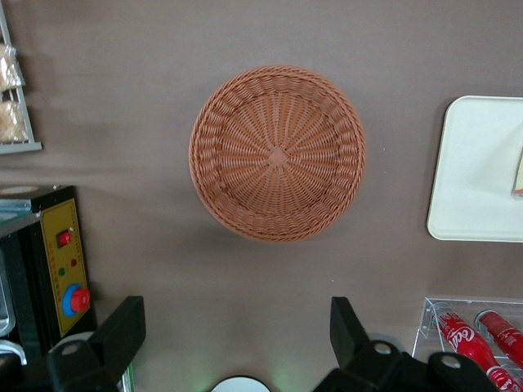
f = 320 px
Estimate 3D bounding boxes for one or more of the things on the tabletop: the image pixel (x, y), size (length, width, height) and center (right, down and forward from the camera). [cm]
1. brown wicker basket: [277, 153], [28.3, 28.2, 5.5], [2.6, -6.9, 55.3] cm

